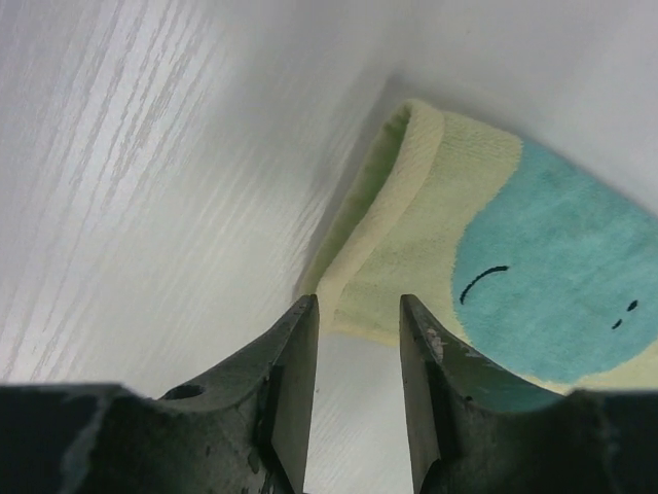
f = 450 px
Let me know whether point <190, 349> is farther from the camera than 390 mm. no
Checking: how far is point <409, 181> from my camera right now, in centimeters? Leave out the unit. 18.1
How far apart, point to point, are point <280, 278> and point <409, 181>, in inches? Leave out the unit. 2.9
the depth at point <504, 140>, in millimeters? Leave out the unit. 189
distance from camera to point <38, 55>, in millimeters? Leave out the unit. 153
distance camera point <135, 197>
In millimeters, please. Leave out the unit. 179
